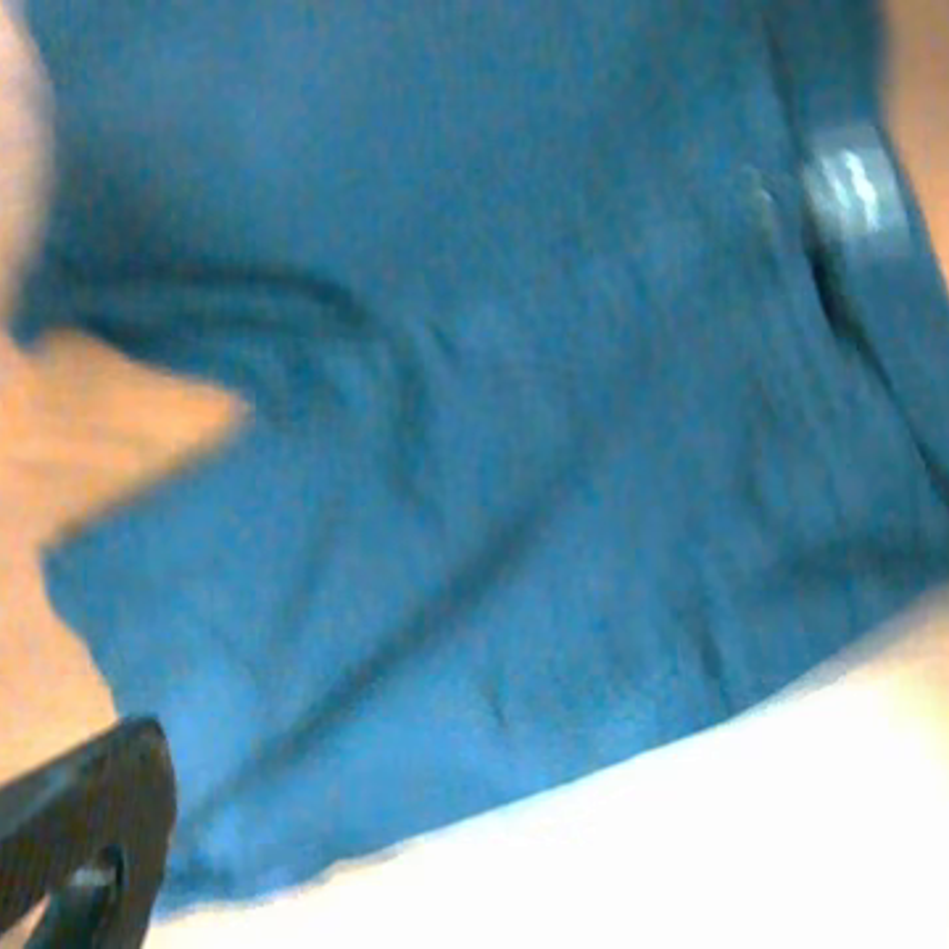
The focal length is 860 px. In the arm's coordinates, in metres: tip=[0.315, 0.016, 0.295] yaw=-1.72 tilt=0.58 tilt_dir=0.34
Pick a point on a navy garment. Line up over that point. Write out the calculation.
Navy garment: pixel (612, 460)
Going straight down, the gripper lands at: (789, 597)
Offset right in the picture ≈ -0.082 m
Offset up in the picture ≈ 0.063 m
Picture right, in the arm's axes = (cos(yaw), sin(yaw)) = (cos(-1.72), sin(-1.72)) = (-0.149, -0.989)
Picture up, in the arm's axes = (-sin(yaw), cos(yaw)) = (0.989, -0.149)
Move = offset right × picture right + offset up × picture up = -0.082 × (-0.149, -0.989) + 0.063 × (0.989, -0.149) = (0.075, 0.072) m
Goal = tip + move = (0.315, 0.016) + (0.075, 0.072) = (0.390, 0.088) m
Length of the move = √(0.075² + 0.072²) = 0.104 m
Lined up before the move (within 0.02 m)? 0.104 ≥ 0.02, so no
